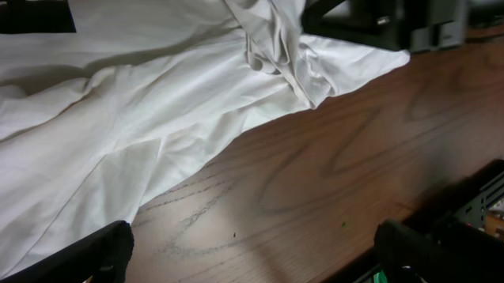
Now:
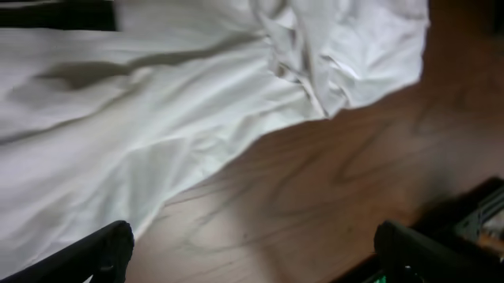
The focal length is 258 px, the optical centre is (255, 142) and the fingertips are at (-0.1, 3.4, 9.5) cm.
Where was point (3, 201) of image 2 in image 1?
out of view
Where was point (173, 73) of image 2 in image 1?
[138, 73]
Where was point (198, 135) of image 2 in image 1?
[172, 136]
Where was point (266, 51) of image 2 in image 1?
[239, 44]
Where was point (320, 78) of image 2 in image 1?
[300, 68]
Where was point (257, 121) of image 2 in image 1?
[236, 118]
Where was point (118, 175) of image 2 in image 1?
[91, 181]
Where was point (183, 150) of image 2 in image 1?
[158, 152]
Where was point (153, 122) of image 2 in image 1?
[120, 126]
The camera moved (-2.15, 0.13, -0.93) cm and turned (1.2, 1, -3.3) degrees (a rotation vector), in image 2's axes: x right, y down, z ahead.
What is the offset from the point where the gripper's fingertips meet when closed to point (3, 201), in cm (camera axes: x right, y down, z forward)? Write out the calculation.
In image 1: out of view, so can't triangulate
Depth ≈ 15.8 cm
Right of the camera ≈ -15.6 cm
Down from the camera ≈ 3.7 cm
From the fingertips = (right, down, depth) - fingertips = (-15.6, 3.7, 15.8) - (-0.1, 3.4, 9.5) = (-15.5, 0.3, 6.3) cm
Between the fingers? no
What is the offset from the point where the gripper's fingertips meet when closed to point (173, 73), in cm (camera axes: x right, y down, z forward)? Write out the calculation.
In image 1: (138, 73)
Lens distortion: small
Corrected for the turn = (138, 73) rotated by (-1.2, -1, 3.3) degrees = (137, 71)
Disparity in x = 137 - 173 = -36 px
Pixels from centre = 137 - 255 = -118 px
Depth = (focal length × move right - pixels from centre × move ahead) / disparity = (258 × (-2.15) - (-118) × (-0.93)) / (-36) = (-554.7 - 109.74) / (-36) = -664.44 / (-36) = 18.5 cm
Right of the camera = (x - centre x) × depth / focal length = (173 - 255) × 18.5 / 258 = -5.9 cm
Down from the camera = (y - centre y) × depth / focal length = (73 - 142) × 18.5 / 258 = -4.9 cm
From the fingertips = (right, down, depth) - fingertips = (-5.9, -4.9, 18.5) - (-0.1, 3.4, 9.5) = (-5.8, -8.3, 9.0) cm
Between the fingers? no
